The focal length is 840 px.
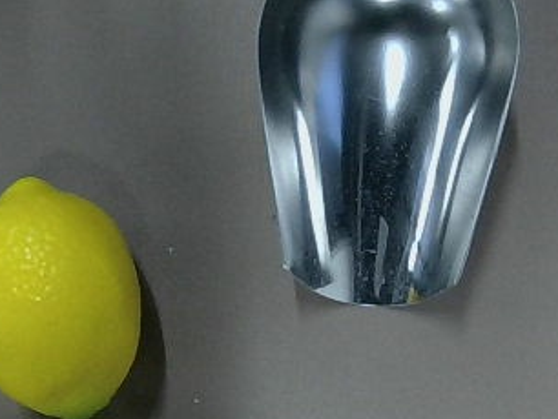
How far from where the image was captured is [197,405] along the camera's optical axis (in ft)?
1.173

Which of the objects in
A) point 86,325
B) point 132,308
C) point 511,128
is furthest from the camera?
point 511,128

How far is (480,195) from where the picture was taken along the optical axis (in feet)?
1.085

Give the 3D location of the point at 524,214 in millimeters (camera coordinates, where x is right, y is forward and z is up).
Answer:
(103, 348, -2)

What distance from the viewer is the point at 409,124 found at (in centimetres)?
32.5

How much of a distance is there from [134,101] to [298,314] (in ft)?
0.375

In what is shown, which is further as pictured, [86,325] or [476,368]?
[476,368]

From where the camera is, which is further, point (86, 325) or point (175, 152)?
point (175, 152)

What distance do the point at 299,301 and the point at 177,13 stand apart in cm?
13.3

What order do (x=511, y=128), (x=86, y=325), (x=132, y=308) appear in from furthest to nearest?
1. (x=511, y=128)
2. (x=132, y=308)
3. (x=86, y=325)

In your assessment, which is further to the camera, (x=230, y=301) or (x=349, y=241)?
(x=230, y=301)

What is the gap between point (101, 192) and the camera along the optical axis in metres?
0.370

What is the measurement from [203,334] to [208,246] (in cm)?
3.7

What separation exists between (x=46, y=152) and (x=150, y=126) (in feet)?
0.151

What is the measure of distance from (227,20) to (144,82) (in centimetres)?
4.4

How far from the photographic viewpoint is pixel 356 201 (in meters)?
0.333

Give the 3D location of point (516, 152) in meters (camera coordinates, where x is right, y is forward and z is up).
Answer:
(0.100, 0.351, 0.024)

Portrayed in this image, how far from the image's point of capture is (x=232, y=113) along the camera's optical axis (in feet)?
1.198

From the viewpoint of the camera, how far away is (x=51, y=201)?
322 millimetres

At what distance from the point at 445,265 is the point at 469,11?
9.7 centimetres

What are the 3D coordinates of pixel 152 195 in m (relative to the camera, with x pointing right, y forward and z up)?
(-0.053, 0.367, 0.005)

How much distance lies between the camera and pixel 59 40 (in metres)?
0.377

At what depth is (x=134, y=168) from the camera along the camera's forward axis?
36.8 cm
